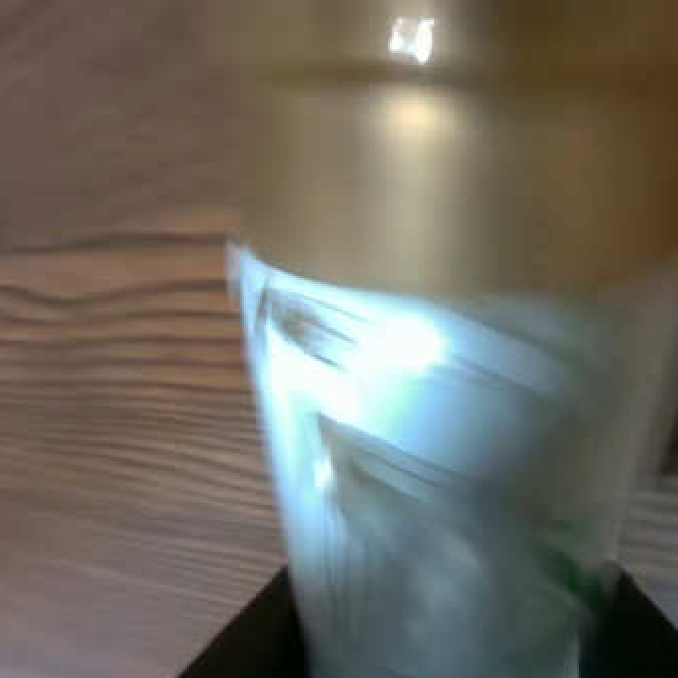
Euclidean distance to the gold cap from fingertips (inches) ... 2.5
